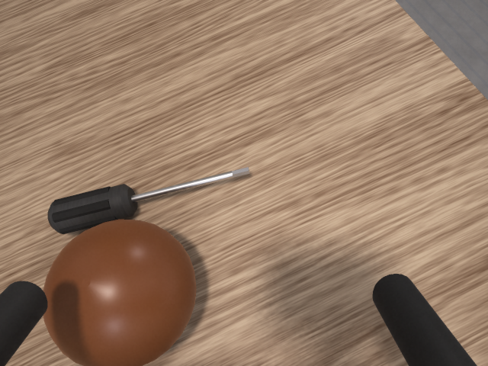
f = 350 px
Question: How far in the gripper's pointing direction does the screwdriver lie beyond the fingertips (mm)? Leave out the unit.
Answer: 88

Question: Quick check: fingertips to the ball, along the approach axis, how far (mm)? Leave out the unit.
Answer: 17

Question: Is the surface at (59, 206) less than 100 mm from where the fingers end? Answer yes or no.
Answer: no

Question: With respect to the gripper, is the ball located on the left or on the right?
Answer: left

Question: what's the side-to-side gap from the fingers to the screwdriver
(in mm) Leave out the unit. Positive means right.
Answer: -60

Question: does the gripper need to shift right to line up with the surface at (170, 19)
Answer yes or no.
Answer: no

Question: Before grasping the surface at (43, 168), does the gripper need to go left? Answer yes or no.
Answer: yes

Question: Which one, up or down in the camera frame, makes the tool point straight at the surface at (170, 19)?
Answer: up

